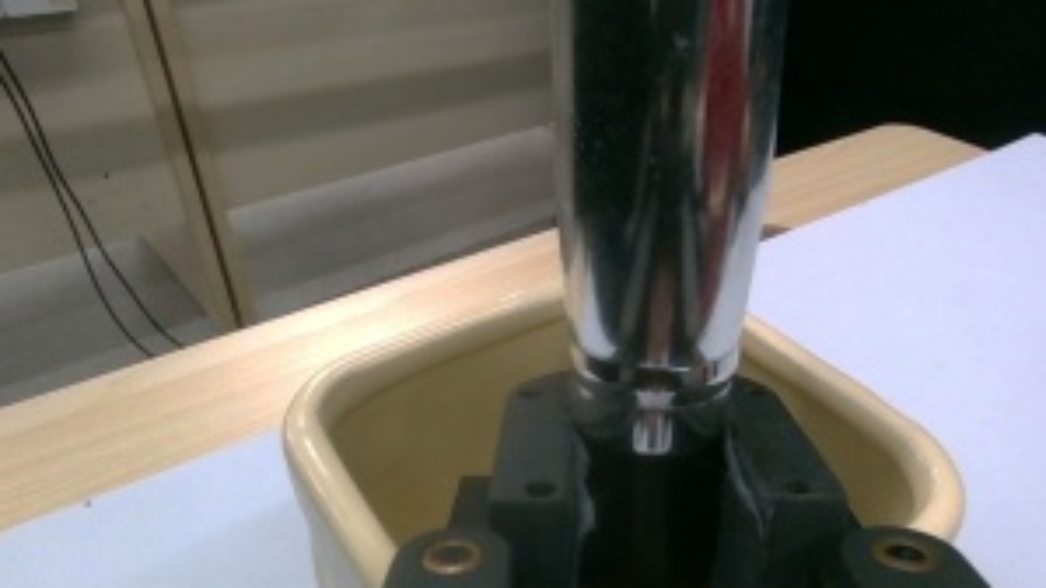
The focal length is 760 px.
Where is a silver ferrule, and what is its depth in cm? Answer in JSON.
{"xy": [669, 33], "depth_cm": 6.4}
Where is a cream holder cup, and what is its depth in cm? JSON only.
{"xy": [397, 414], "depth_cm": 13.2}
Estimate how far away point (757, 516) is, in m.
0.075
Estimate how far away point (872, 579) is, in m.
0.066
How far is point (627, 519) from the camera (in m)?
0.087
